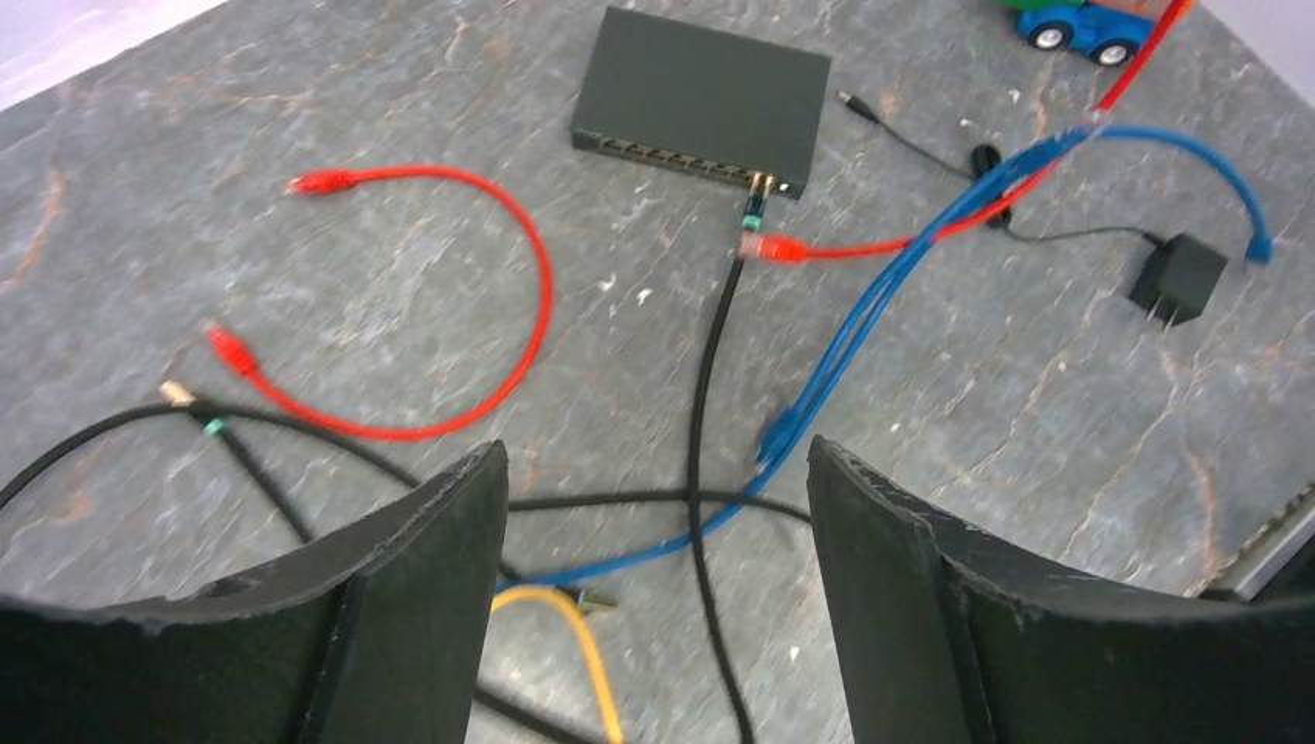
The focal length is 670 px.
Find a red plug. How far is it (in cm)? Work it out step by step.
Pixel: (230, 349)
Edge pixels: (208, 326), (254, 373)
Span in the image = sqrt((254 - 208)^2 + (373 - 326)^2) = 66 px
True span ≈ 4.2 cm
Depth = focal length * true span / span in the image = 670 * 4.2 / 66 = 42.6 cm
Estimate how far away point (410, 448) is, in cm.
40.0
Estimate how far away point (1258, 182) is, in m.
0.48
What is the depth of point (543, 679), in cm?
37.3
